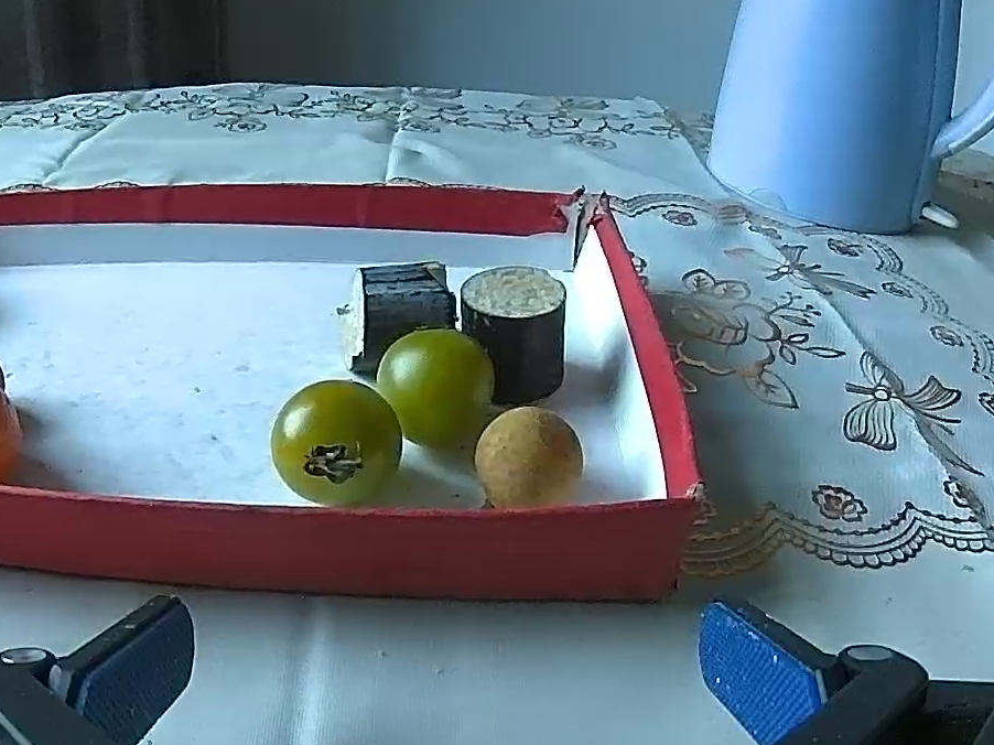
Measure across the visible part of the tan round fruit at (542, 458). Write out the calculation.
Physical size ≈ 2.9 cm
Edge pixels: (474, 458), (583, 458)
Size in the image = 583 - 474 = 109 px
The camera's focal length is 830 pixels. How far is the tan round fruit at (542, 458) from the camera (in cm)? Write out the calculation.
Depth = focal length · physical size / size in the image = 830 · 2.9 / 109 = 22.1 cm
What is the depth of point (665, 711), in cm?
17.6
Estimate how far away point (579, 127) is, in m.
0.562
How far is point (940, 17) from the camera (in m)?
0.380
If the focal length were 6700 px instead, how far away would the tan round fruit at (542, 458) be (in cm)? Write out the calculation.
Depth = focal length · physical size / size in the image = 6700 · 2.9 / 109 = 178.3 cm
